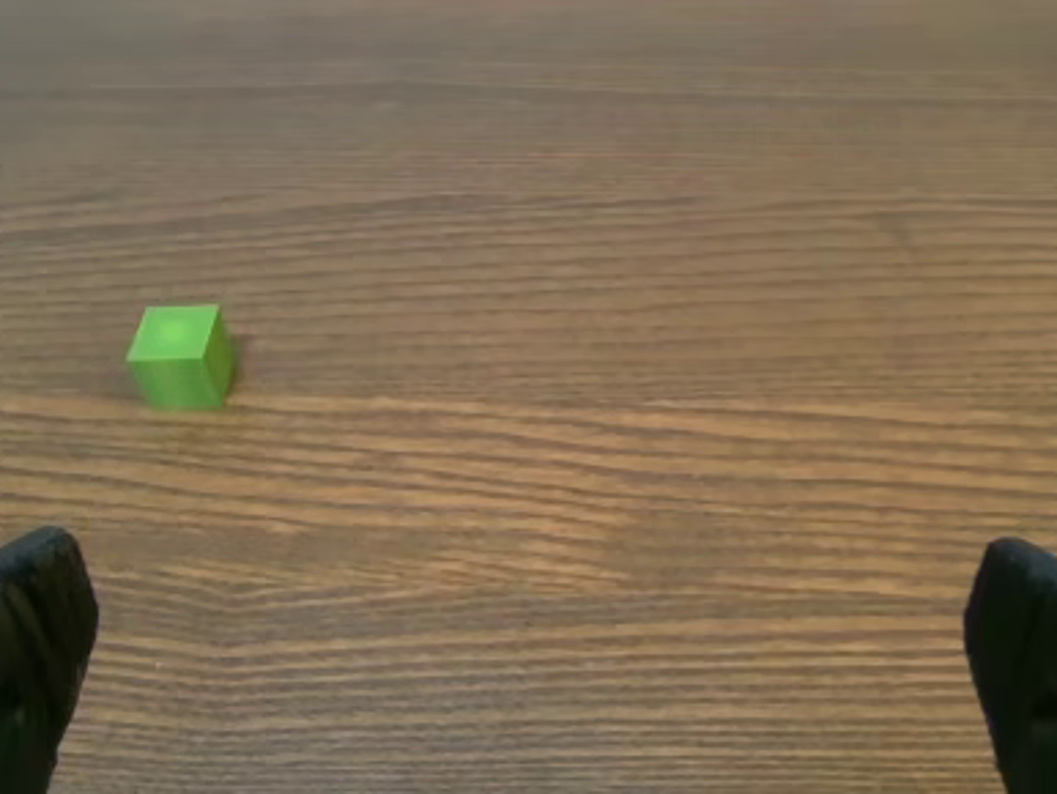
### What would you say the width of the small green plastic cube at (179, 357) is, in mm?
35

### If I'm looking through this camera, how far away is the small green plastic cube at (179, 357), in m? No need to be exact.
0.31

